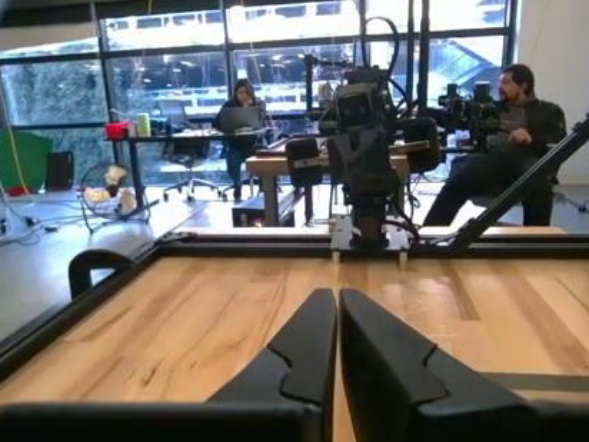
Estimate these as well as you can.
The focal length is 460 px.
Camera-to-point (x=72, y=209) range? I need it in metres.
4.87 meters.

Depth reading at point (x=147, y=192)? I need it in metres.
4.89 meters.

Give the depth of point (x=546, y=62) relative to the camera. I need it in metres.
3.97 meters.

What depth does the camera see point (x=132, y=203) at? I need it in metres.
4.75 meters.

